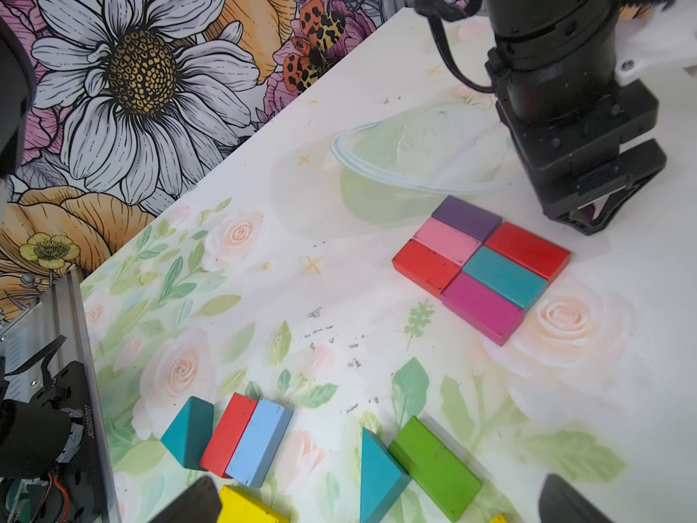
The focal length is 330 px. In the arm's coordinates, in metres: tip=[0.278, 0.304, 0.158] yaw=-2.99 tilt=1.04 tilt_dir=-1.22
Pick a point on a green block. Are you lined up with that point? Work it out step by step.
Green block: pixel (433, 469)
Where the gripper would land if lowered straight down: (448, 504)
Gap right in the picture ≈ -0.007 m
Gap up in the picture ≈ 0.018 m
Picture right, in the arm's axes = (cos(yaw), sin(yaw)) = (cos(-2.99), sin(-2.99)) = (-0.989, -0.151)
Picture up, in the arm's axes = (-sin(yaw), cos(yaw)) = (0.151, -0.989)
Move = gap right · picture right + gap up · picture up = -0.007 · (-0.989, -0.151) + 0.018 · (0.151, -0.989) = (0.010, -0.017) m
Target = tip + move = (0.278, 0.304) + (0.010, -0.017) = (0.288, 0.287) m
Distance to move = √(0.010² + (-0.017)²) = 0.01972 m
Lined up (within 0.02 m)? 0.01972 < 0.02, so yes
